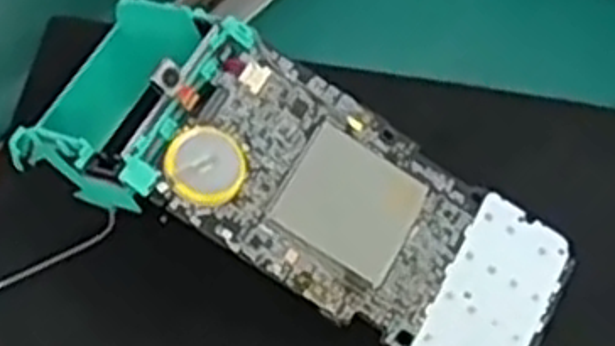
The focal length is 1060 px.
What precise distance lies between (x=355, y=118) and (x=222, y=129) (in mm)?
45

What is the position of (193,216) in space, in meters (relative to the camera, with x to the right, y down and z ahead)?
(-0.034, 0.013, 0.315)

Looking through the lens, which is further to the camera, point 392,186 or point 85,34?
point 85,34

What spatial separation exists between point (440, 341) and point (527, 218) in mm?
54

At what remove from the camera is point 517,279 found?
33.9 cm

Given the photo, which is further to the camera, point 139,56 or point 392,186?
point 139,56

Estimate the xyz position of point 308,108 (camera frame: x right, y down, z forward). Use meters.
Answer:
(0.000, -0.020, 0.340)

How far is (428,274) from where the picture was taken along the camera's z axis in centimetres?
33.1

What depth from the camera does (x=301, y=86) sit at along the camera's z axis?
341 mm

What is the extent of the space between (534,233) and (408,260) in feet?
0.153

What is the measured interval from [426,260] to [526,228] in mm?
38

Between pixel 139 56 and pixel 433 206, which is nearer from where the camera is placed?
pixel 433 206

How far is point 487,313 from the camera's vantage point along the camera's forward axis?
12.96 inches

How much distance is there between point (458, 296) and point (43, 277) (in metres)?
0.132

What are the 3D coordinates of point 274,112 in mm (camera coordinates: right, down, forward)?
(-10, -19, 335)

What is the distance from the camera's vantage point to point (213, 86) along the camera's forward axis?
333mm

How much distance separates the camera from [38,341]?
1.088ft

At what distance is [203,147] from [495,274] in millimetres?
101

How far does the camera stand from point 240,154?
1.068ft

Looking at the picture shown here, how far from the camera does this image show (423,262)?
0.332 meters

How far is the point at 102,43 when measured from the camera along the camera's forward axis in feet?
1.239
